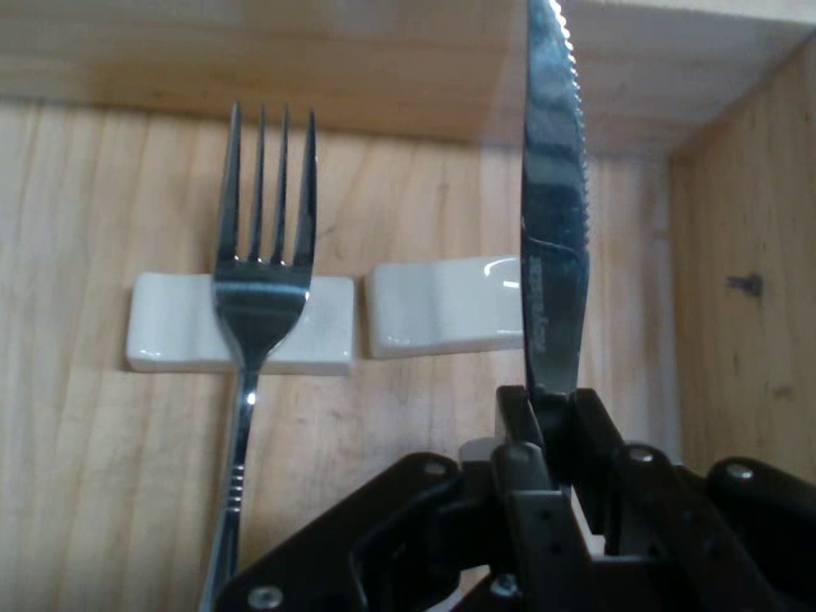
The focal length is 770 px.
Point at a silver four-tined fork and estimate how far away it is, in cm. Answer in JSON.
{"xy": [262, 287], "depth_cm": 26.2}
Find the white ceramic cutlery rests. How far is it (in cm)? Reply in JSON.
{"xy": [440, 307], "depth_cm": 27.2}
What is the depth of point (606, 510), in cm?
14.5
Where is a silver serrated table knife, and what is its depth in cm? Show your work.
Position in the image: (555, 255)
Edges: (522, 202), (585, 202)
Size in the image = 585 − 522 = 63 px
Actual size ≈ 1.4 cm
Depth = focal length × actual size / size in the image = 770 × 1.4 / 63 = 17.1 cm
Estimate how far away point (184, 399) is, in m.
0.27
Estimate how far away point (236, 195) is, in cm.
27.1
